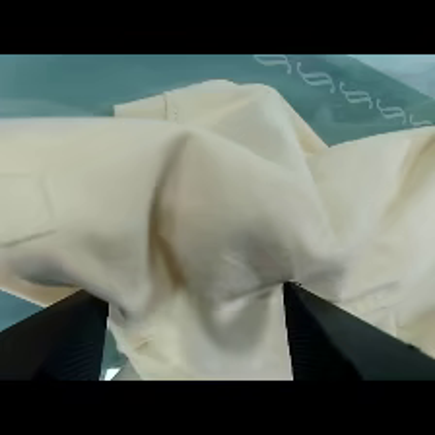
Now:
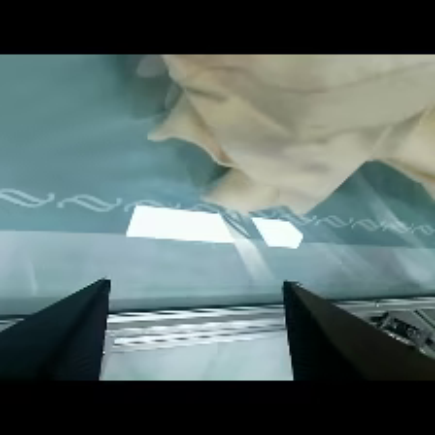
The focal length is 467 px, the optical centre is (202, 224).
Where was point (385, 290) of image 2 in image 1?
out of view
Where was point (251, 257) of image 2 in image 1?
out of view
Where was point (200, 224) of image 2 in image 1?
out of view
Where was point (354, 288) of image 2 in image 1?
out of view
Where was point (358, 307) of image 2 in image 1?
out of view
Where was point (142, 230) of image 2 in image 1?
out of view
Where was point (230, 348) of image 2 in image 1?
out of view
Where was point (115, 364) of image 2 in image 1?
out of view
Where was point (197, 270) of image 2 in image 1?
out of view
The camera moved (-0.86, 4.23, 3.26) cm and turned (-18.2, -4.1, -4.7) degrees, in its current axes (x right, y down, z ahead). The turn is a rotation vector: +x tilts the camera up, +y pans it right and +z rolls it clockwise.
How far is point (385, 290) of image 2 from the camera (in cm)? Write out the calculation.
Match in image 1: out of view, so can't triangulate
Depth by eye ≈ 41.1 cm
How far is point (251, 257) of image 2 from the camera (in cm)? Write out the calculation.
Match in image 1: out of view, so can't triangulate
Depth by eye ≈ 31.3 cm
